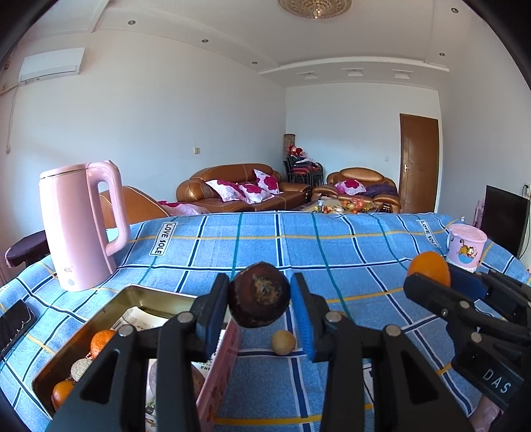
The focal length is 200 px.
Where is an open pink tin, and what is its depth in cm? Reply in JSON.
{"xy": [219, 376], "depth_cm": 12.2}
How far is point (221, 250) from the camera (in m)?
0.361
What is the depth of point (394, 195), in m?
2.902
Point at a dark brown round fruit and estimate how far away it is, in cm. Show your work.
Location: (260, 294)
Endpoints: (230, 313), (286, 278)
Span in the image = √((286 - 230)² + (313 - 278)²) = 66 px
True span ≈ 3.9 cm
Depth = focal length × true span / span in the image = 200 × 3.9 / 66 = 11.8 cm
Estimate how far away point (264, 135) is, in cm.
371.9
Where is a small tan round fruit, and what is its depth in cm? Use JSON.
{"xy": [283, 342], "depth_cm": 17.3}
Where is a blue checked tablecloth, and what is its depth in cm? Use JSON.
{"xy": [332, 253], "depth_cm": 35.1}
